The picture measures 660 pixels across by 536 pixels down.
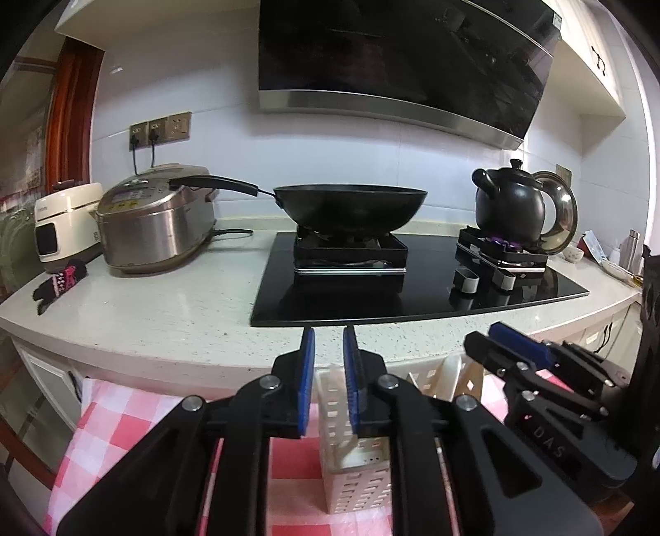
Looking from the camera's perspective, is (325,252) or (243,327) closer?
(243,327)

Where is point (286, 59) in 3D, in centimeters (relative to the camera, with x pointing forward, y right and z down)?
(46.6, -10.7, -52.8)

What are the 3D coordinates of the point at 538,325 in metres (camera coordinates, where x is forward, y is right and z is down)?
(0.308, 0.347, 0.089)

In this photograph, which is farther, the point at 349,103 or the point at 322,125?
the point at 322,125

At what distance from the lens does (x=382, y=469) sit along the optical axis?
0.112 metres

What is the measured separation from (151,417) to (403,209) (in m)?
0.511

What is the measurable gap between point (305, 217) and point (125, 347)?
353 mm

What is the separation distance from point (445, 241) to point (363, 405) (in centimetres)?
75.0

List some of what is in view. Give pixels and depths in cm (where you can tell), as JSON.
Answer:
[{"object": "black clay kettle", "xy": [510, 204], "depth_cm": 48.8}, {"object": "white perforated plastic utensil basket", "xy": [357, 470], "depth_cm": 10.8}, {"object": "red-and-white checked cloth", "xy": [120, 417]}, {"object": "steel rice cooker", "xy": [155, 219], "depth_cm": 39.0}, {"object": "black wok", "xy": [351, 206], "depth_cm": 39.2}, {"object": "speckled pale stone countertop", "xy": [165, 318], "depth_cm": 30.7}]

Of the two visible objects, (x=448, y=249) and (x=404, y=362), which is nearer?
(x=404, y=362)

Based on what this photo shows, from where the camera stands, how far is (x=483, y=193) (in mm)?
542

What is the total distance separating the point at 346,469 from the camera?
4.20 inches

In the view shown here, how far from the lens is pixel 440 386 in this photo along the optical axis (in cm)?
18.0

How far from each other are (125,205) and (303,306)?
391 millimetres

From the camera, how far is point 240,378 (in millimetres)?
249

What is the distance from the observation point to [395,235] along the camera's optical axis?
748 mm

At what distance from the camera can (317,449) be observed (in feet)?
0.791

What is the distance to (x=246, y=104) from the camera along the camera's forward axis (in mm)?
632
